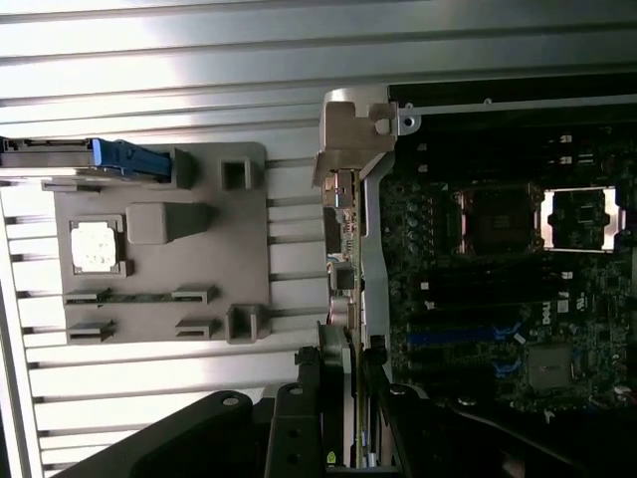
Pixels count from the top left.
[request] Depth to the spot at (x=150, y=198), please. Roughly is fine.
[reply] 407 millimeters
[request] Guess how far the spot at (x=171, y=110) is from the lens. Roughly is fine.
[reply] 406 millimeters
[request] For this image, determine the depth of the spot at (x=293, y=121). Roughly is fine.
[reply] 409 millimeters
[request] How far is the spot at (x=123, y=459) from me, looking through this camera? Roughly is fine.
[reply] 76 millimeters
